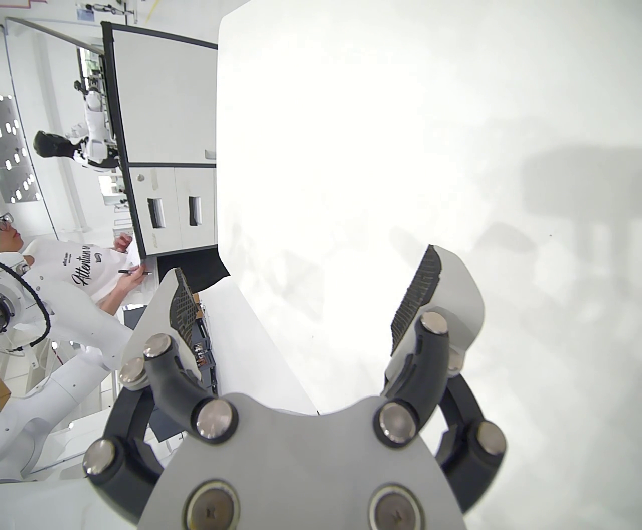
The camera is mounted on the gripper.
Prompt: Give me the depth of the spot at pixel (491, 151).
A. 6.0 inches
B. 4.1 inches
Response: A

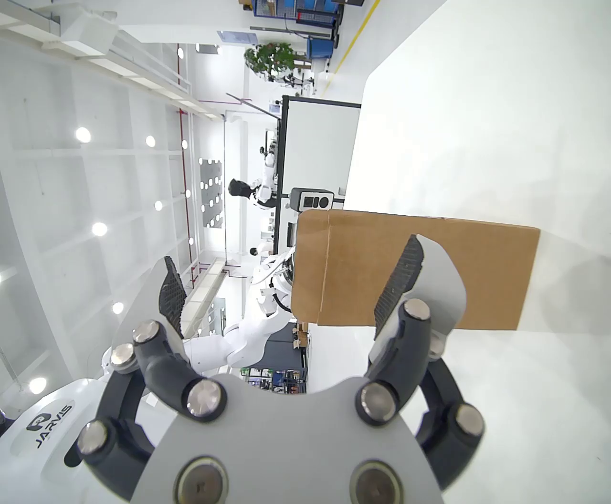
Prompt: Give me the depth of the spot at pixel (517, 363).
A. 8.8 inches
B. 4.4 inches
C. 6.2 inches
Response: C

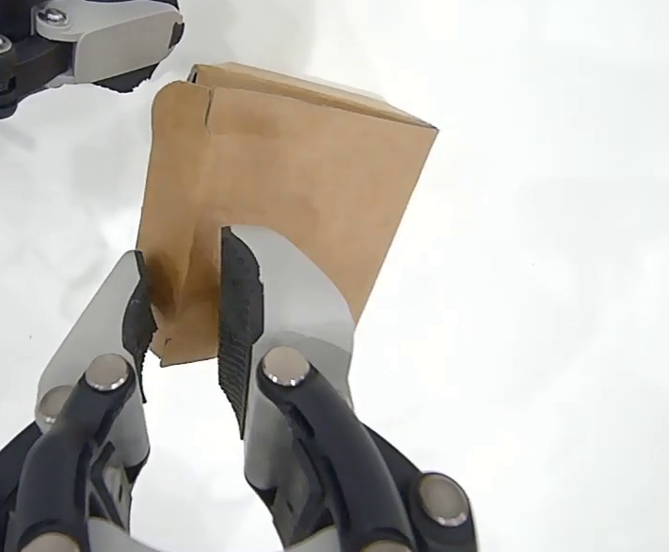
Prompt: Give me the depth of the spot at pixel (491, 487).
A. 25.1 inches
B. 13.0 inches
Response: B

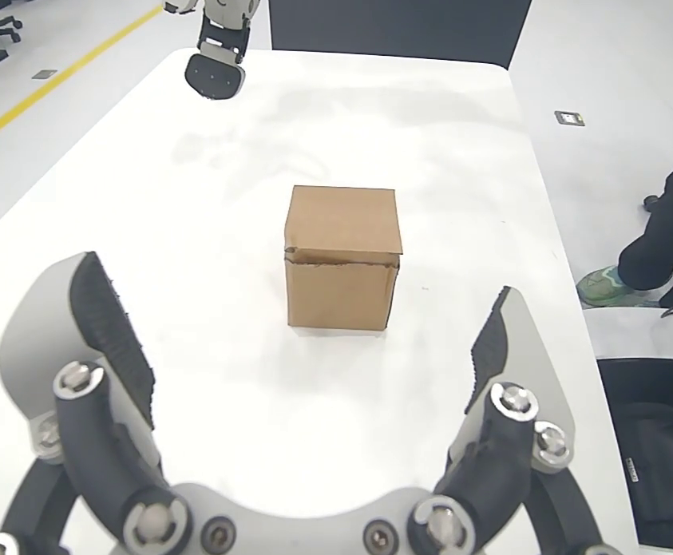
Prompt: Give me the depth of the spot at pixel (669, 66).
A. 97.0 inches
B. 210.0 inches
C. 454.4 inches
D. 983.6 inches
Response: A

